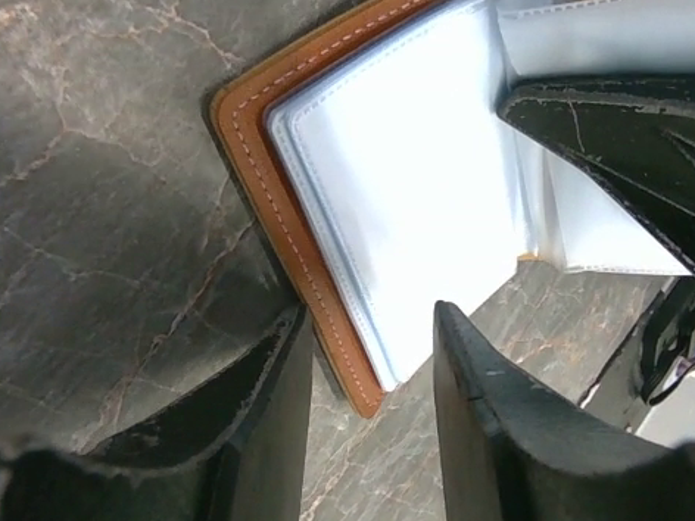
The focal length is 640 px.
Input: Depth-wise, which is further back, the point at (439, 205) or the point at (221, 102)?
1: the point at (221, 102)
2: the point at (439, 205)
Output: 2
Input: Please report the distance between the lens and the point at (536, 169).
1: 17.0 cm
2: 2.7 cm
3: 9.3 cm
4: 5.0 cm
Output: 1
Input: What is the depth value of the point at (97, 246)?
1: 111.3 cm
2: 51.7 cm
3: 24.0 cm
4: 11.2 cm
Output: 4
Input: I need to know if the point at (279, 49) is closer than 24 cm to the camera.
1: No
2: Yes
Output: 2
Input: What depth would a depth sensor at the camera report for the point at (200, 231)?
1: 7.3 cm
2: 12.5 cm
Output: 2
Input: How far back from the lens is the point at (449, 249)?
1: 7.9 cm
2: 16.5 cm
Output: 2
Input: What is the direct line distance between the point at (200, 231) and the point at (221, 102)?
1: 2.6 cm
2: 1.3 cm
3: 5.2 cm
4: 10.3 cm
Output: 1
